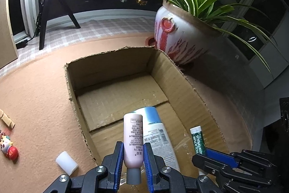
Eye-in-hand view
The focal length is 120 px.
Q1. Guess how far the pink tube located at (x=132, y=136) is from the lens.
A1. around 11.4 centimeters

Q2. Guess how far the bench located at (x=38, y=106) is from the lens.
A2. around 17.0 centimeters

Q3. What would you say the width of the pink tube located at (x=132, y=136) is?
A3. around 1.8 centimeters

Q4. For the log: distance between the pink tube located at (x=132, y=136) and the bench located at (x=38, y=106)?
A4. around 17.7 centimeters

